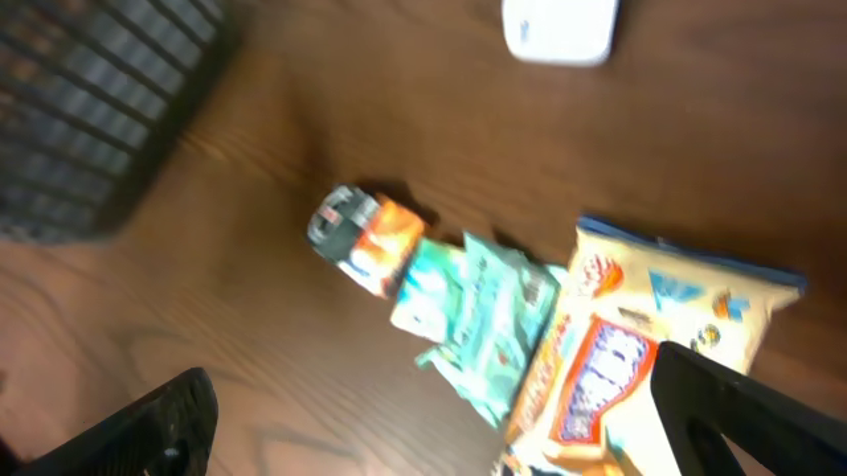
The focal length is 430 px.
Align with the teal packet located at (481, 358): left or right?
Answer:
right
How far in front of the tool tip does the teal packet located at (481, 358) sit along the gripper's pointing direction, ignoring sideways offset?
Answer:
approximately 15.8 centimetres
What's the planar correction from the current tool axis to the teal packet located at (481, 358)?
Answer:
4.0 centimetres right / 12.5 centimetres down
